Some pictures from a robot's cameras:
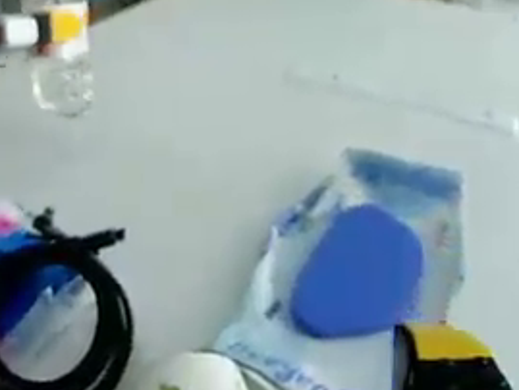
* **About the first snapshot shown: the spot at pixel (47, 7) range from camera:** 0.296m
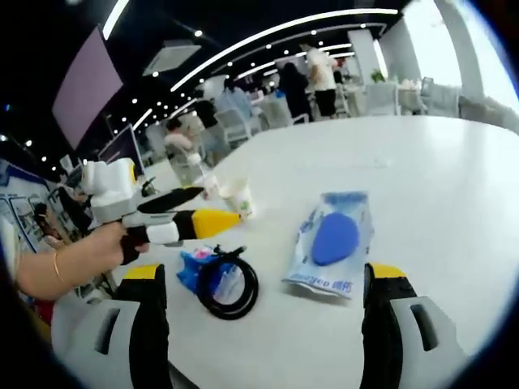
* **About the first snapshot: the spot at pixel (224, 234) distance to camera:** 0.287m
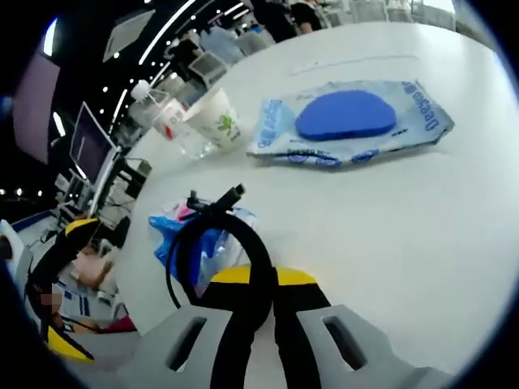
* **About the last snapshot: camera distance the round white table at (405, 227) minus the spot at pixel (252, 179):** -0.105m
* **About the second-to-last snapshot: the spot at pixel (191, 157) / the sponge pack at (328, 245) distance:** 0.339m
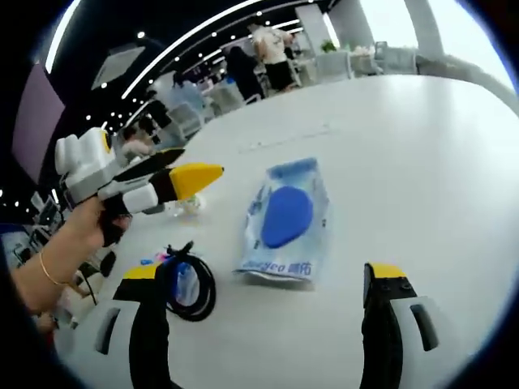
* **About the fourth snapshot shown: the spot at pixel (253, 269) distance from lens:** 0.196m
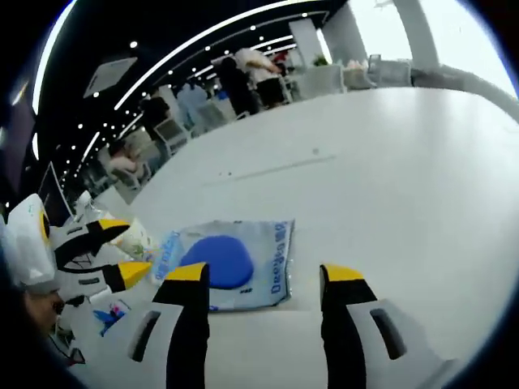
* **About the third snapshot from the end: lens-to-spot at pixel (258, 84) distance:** 0.360m
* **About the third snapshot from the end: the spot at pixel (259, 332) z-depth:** 0.099m
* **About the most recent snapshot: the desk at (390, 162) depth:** 0.229m
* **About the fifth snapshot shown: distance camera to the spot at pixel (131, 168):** 1.884m
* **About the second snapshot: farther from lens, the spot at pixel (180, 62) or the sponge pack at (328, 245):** The spot at pixel (180, 62)
